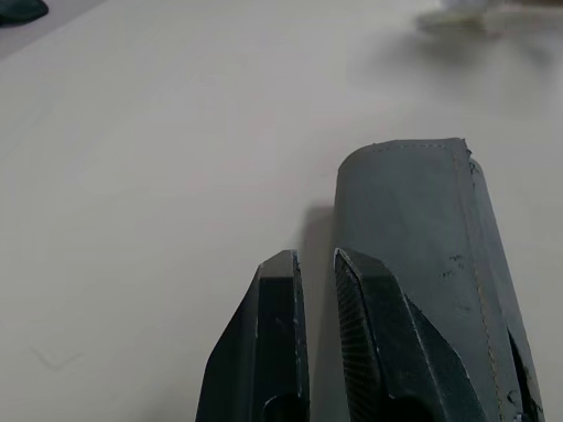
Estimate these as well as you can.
Of pixel <389, 203> and pixel <207, 401>, the shallower in depth is pixel <207, 401>.
Between pixel <385, 371> and pixel <52, 360>, the more distant from the lens is pixel <52, 360>.
The camera sees pixel <471, 400> at a depth of 6 cm.
The actual distance between pixel <52, 360> and pixel <346, 206> is close to 12 cm.
